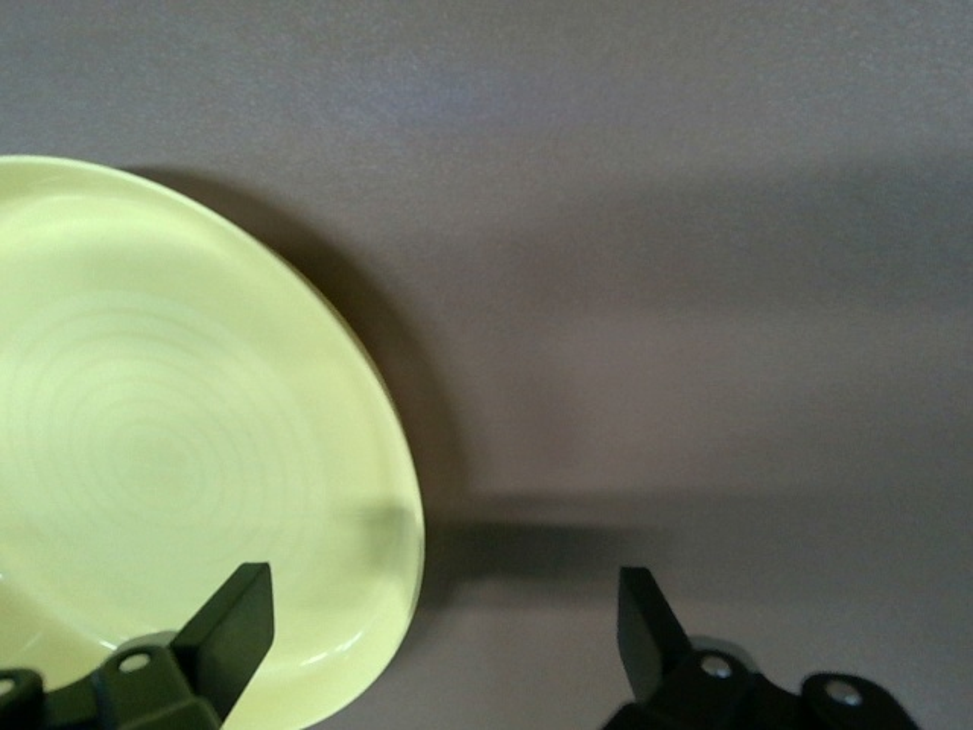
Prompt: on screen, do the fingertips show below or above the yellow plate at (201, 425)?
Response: Below

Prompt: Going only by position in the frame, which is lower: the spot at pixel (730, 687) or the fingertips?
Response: The spot at pixel (730, 687)

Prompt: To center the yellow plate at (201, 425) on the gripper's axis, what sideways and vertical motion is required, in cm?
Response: Left 7.3 centimeters, up 4.2 centimeters

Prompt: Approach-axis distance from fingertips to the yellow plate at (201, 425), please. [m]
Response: 0.011 meters

